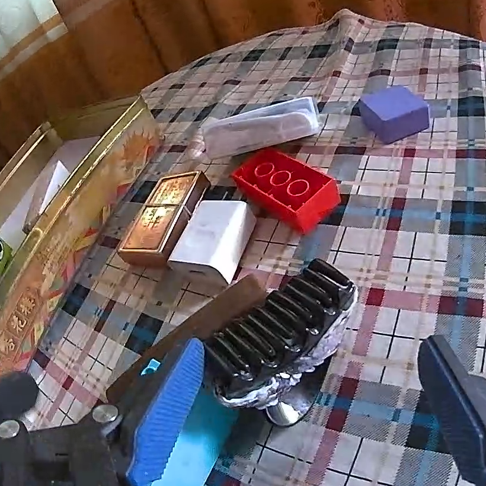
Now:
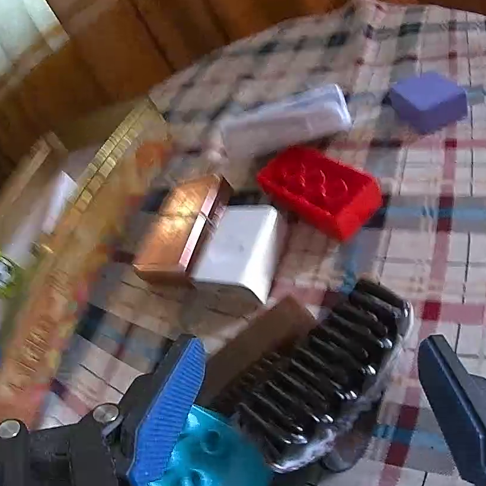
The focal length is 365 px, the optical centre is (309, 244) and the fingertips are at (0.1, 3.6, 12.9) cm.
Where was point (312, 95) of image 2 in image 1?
[288, 103]
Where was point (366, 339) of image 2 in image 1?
[314, 307]
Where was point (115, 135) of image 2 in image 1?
[109, 131]
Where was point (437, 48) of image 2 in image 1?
[410, 64]
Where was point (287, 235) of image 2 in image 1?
[255, 227]
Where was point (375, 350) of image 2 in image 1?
[320, 316]
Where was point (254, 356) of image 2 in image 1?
[214, 328]
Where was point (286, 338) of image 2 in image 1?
[244, 310]
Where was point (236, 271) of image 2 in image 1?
[207, 256]
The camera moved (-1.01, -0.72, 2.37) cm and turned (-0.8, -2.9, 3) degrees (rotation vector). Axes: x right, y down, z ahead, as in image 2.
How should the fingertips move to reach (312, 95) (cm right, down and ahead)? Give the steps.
Same point in image 1: (288, 103)
Lens distortion: too large to triangulate
Depth by eye ≈ 20.1 cm
Right of the camera ≈ 0.2 cm
Down from the camera ≈ -8.7 cm
Offset = (right, down, depth) - fingertips = (0.2, -8.7, 20.1) - (0.1, 3.6, 12.9) = (0.1, -12.3, 7.2) cm
If I closed now, would that point be between the fingertips? no
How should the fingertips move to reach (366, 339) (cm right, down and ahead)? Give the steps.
Same point in image 1: (314, 307)
Lens distortion: small
With the camera's turn undone = (314, 307) rotated by (0.8, 2.9, -3) degrees = (336, 301)
Parallax in y = 301 - 339 = -38 px
Pixels from centre = 301 - 244 = 57 px
Depth = (focal length · move down - pixels from centre · move ahead) / parallax = (365 · (-0.72) - 57 · 2.37) / (-38) = (-262.8 - 135.09) / (-38) = -397.89 / (-38) = 10.5 cm
Right of the camera = (x - centre x) · depth / focal length = (366 - 309) · 10.5 / 365 = 1.6 cm
Down from the camera = (y - centre y) · depth / focal length = (339 - 244) · 10.5 / 365 = 2.7 cm
Offset = (right, down, depth) - fingertips = (1.6, 2.7, 10.5) - (0.1, 3.6, 12.9) = (1.5, -0.9, -2.4) cm
If I closed now, would that point be between the fingertips? maybe
